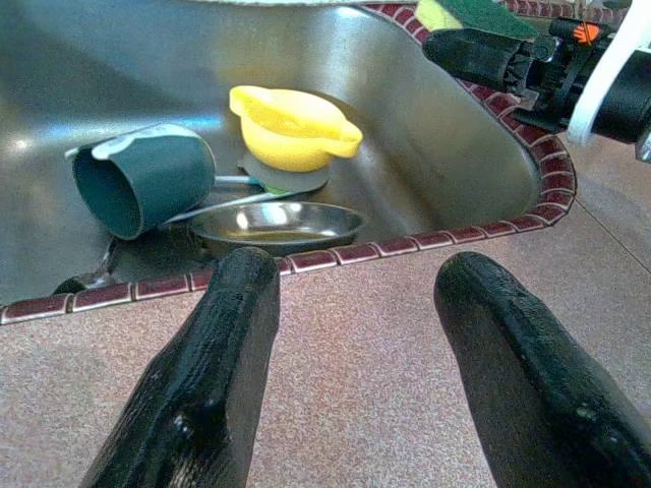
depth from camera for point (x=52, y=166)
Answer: About 0.381 m from the camera.
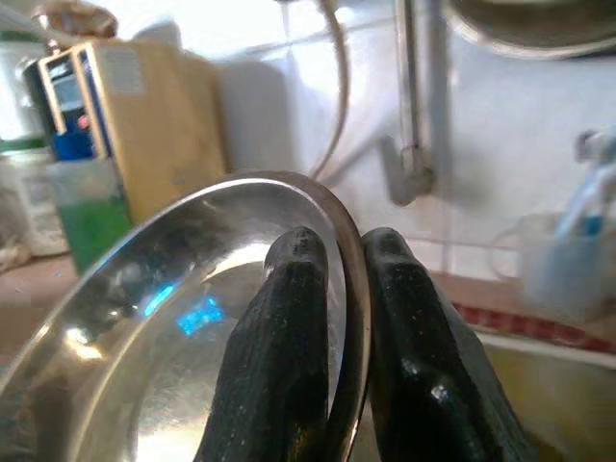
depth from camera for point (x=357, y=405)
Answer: About 0.067 m from the camera.
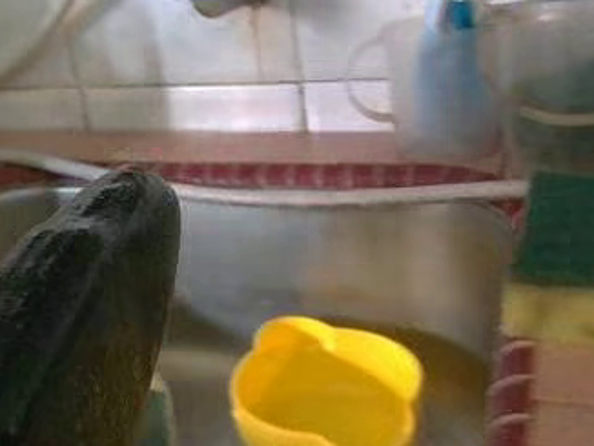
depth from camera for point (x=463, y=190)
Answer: About 0.402 m from the camera.
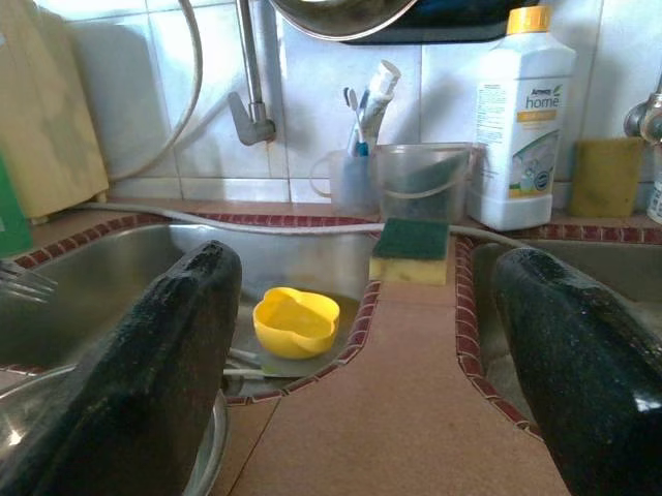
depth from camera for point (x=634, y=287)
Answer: About 0.476 m from the camera.
